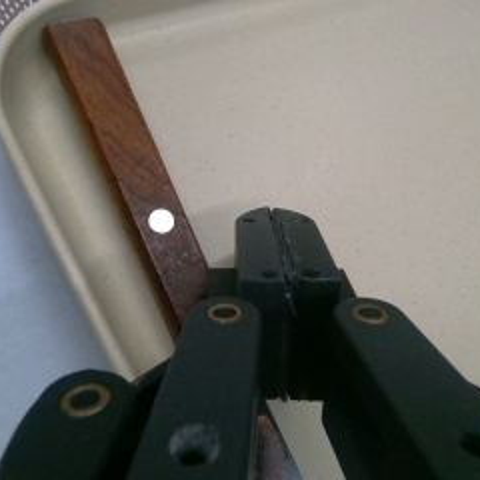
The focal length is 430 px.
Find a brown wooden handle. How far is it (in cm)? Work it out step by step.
Pixel: (77, 39)
Endpoints: (110, 181), (161, 159)
Apparent span = √((161 - 110)² + (181 - 159)²) = 56 px
Real span ≈ 1.4 cm
Depth = focal length × real span / apparent span = 430 × 1.4 / 56 = 10.8 cm
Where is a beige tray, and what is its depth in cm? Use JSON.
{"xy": [437, 125], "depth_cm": 14.8}
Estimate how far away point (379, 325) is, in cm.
6.9
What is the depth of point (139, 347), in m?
0.100
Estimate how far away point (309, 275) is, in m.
0.081
